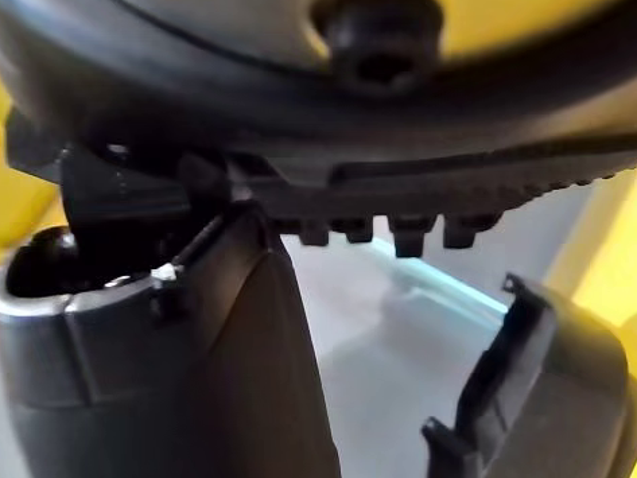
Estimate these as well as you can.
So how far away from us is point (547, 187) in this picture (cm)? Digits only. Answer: 7.5
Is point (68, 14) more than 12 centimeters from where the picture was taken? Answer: nope
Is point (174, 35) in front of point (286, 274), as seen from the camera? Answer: yep
